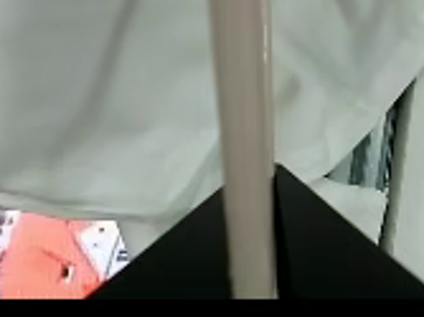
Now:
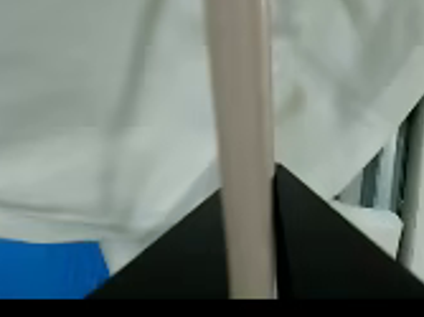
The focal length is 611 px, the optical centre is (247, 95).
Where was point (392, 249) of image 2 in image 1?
[377, 224]
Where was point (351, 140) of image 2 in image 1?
[342, 124]
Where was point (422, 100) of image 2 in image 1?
[408, 88]
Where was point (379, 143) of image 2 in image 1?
[368, 127]
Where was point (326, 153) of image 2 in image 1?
[319, 135]
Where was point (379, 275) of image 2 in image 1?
on the gripper
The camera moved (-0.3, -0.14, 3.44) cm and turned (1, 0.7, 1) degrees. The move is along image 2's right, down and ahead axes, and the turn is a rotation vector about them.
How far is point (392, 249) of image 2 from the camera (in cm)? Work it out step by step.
Same point in image 1: (377, 224)
Lens distortion: small
With the camera's turn undone = (377, 224) rotated by (-1, -0.7, -1) degrees = (372, 233)
Parallax in x = 372 - 392 = -20 px
Pixels from centre = 372 - 247 = 125 px
Depth = (focal length * move right - pixels from centre * move ahead) / parallax = (611 * (-0.3) - 125 * 3.44) / (-20) = (-183.3 - 430) / (-20) = -613.3 / (-20) = 30.7 cm
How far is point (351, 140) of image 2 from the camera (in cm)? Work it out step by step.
Same point in image 1: (342, 124)
Lens distortion: small
With the camera's turn undone = (342, 124) rotated by (-1, -0.7, -1) degrees = (335, 133)
Parallax in x = 335 - 351 = -16 px
Pixels from centre = 335 - 247 = 88 px
Depth = (focal length * move right - pixels from centre * move ahead) / parallax = (611 * (-0.3) - 88 * 3.44) / (-16) = (-183.3 - 302.72) / (-16) = -486.02 / (-16) = 30.4 cm
